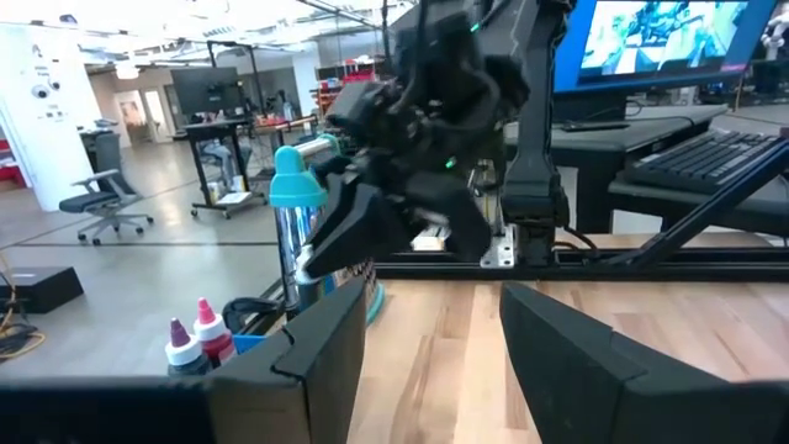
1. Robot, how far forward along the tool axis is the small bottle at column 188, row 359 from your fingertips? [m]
The small bottle at column 188, row 359 is 0.20 m ahead.
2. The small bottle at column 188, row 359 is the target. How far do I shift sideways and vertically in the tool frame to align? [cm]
You'd move 20 cm left and 18 cm down.
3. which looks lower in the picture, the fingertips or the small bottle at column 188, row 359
The small bottle at column 188, row 359 is lower in the picture.
